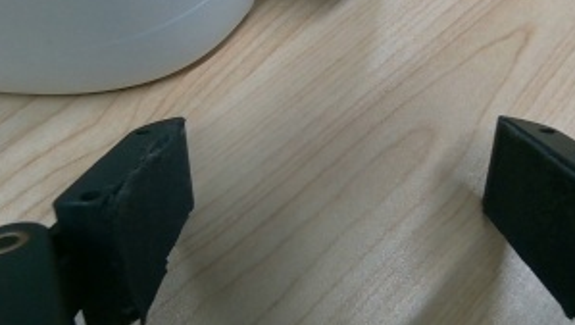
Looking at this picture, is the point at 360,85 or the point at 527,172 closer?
the point at 527,172

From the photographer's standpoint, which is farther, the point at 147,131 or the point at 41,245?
the point at 147,131

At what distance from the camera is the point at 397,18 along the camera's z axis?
12.7cm

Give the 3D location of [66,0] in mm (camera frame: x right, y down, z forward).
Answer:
(-46, -34, 89)

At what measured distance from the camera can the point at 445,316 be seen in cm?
9.1

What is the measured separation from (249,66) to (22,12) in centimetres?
5.5

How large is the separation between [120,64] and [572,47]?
13.0 centimetres

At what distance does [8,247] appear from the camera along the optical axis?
2.64 inches

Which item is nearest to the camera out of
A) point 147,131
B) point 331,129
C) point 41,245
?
point 41,245

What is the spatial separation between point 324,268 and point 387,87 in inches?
2.12

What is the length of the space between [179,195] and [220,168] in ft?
0.067

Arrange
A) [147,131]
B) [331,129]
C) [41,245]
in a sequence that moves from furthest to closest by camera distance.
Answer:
[331,129] → [147,131] → [41,245]

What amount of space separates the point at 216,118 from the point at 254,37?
0.029 m

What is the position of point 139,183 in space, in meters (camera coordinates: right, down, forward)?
(-0.026, 0.004, 0.074)

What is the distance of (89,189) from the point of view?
6.9 cm

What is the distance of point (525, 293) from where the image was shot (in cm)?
9.3

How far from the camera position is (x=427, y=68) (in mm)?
119

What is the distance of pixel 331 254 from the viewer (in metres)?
0.098

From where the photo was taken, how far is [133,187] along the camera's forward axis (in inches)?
2.83

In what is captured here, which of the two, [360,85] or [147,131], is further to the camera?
[360,85]

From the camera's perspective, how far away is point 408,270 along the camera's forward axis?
0.315 feet

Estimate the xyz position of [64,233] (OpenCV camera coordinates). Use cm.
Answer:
(-3.5, 1.1, 6.8)

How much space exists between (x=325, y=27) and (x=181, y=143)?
0.062m
